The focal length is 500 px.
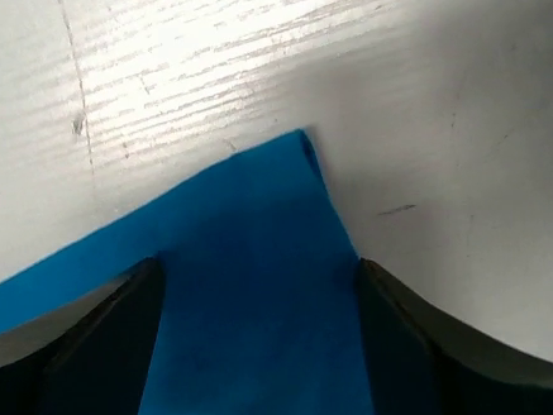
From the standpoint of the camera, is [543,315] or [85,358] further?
[543,315]

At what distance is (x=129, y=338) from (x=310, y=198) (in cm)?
6.3

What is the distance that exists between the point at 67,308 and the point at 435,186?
0.338ft

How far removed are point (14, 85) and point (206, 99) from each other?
0.055 meters

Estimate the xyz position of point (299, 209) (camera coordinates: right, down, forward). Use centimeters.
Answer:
(0.7, 0.1, 14.6)

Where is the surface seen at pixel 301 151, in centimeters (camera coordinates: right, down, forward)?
(0.7, -1.6, 14.2)

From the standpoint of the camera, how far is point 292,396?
0.538ft

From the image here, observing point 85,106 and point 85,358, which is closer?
point 85,358

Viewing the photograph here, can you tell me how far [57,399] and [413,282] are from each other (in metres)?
0.106

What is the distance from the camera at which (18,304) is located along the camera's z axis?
158 millimetres

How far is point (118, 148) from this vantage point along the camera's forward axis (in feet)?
0.476

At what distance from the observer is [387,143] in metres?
0.142

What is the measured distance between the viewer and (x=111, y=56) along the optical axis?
139 mm

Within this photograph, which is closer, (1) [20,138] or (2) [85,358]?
(2) [85,358]

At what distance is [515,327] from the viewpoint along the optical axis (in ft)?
0.506

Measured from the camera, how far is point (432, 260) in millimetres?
150

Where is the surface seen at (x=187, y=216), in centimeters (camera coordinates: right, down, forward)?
(-2.6, 0.3, 14.9)

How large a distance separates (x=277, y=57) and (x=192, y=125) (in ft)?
0.101

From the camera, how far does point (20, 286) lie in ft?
0.513

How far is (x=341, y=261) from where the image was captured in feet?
0.492
